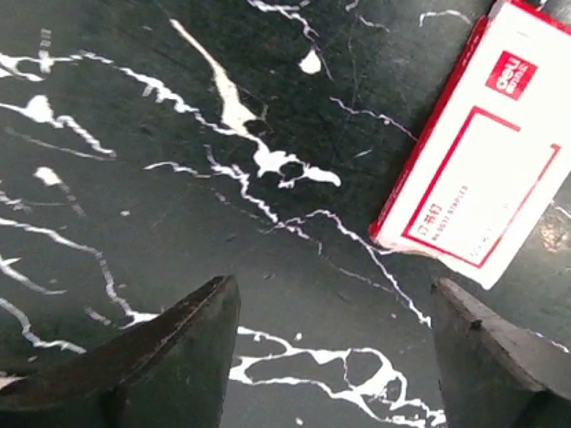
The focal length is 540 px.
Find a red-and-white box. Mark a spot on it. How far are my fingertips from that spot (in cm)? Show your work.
Where the fingertips would meet: at (332, 289), depth ≈ 14.9 cm
Red-and-white box: at (522, 105), depth ≈ 13.8 cm
Ahead = object depth - fingertip depth = 13.8 - 14.9 = -1.1 cm
Right of the fingertips ≈ 4.9 cm
Down from the fingertips ≈ -4.9 cm
Total distance = √(ahead² + right² + down²) = √((-1.1)² + 4.9² + (-4.9)²) = 7.0 cm
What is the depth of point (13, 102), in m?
0.158
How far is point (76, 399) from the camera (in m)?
0.065
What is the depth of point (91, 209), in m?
0.171
